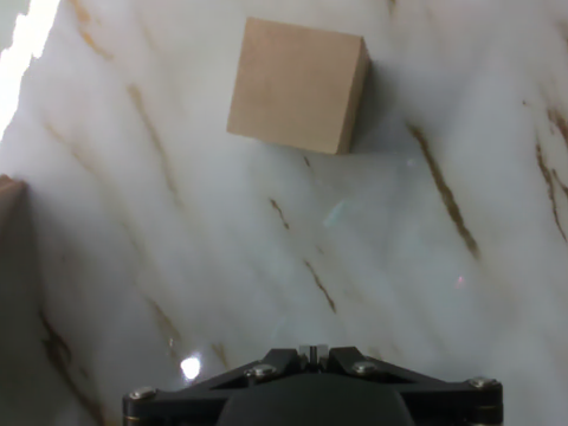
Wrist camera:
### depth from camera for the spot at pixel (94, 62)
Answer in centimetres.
Roughly 34.8 cm.

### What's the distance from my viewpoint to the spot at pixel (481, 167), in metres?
Estimated at 0.304 m.

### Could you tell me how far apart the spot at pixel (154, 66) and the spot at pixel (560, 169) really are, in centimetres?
Close to 25.1 cm.

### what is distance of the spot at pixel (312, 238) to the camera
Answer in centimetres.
It's about 33.1 cm away.

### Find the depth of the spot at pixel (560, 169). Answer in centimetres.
Looks like 29.5 cm.

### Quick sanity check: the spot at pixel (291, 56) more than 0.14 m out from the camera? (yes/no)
yes

